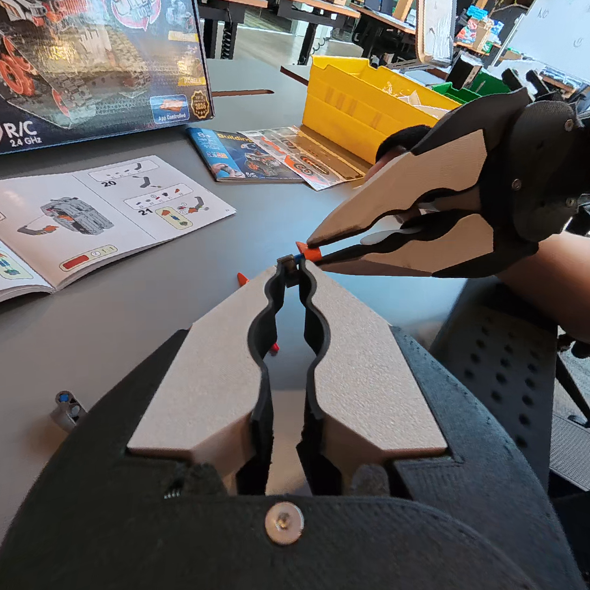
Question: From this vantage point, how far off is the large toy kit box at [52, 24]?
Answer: The large toy kit box at [52, 24] appears at a camera distance of 0.273m.

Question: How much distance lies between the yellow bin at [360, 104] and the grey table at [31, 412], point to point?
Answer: The yellow bin at [360, 104] and the grey table at [31, 412] sit about 0.551m from each other.

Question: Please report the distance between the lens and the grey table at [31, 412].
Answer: The grey table at [31, 412] lies at roughly 0.170m from the camera.

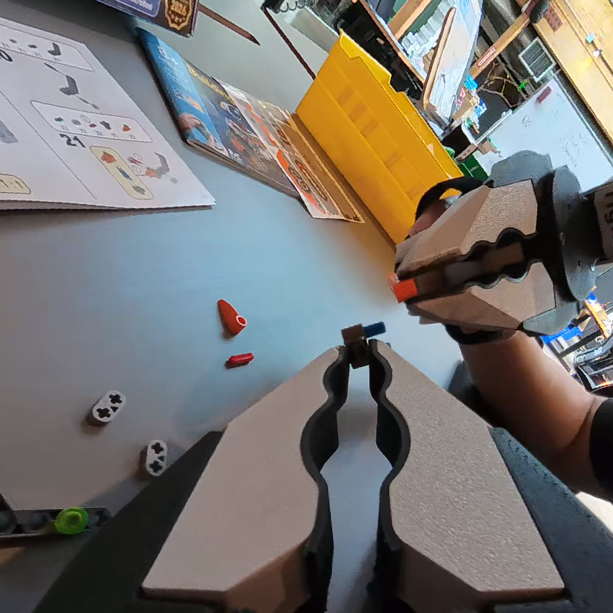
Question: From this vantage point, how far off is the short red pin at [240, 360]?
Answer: The short red pin at [240, 360] appears at a camera distance of 0.234m.

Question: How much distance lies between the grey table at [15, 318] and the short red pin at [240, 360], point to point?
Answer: The grey table at [15, 318] and the short red pin at [240, 360] sit about 0.095m from each other.

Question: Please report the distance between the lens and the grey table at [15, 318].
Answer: The grey table at [15, 318] lies at roughly 0.175m from the camera.

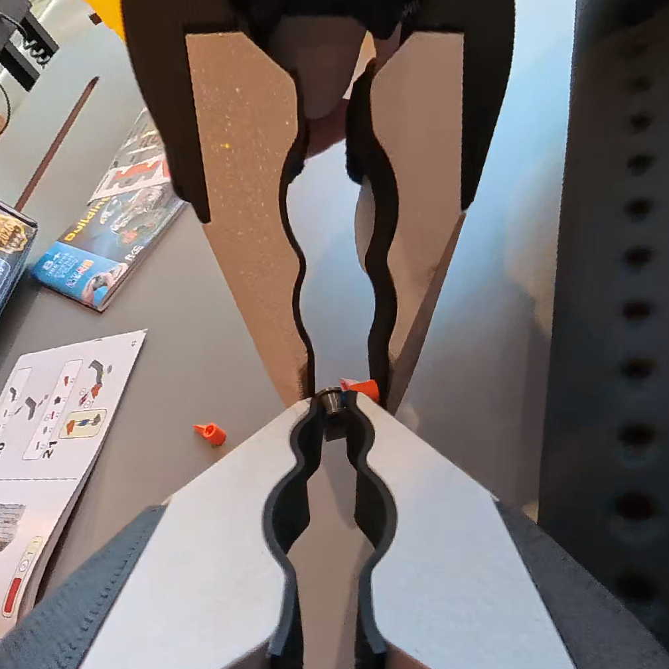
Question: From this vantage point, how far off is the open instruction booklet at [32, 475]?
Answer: The open instruction booklet at [32, 475] appears at a camera distance of 0.297m.

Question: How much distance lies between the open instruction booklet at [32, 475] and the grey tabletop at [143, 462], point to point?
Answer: The open instruction booklet at [32, 475] and the grey tabletop at [143, 462] sit about 0.083m from each other.

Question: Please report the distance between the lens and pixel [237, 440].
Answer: Pixel [237, 440] lies at roughly 0.247m from the camera.

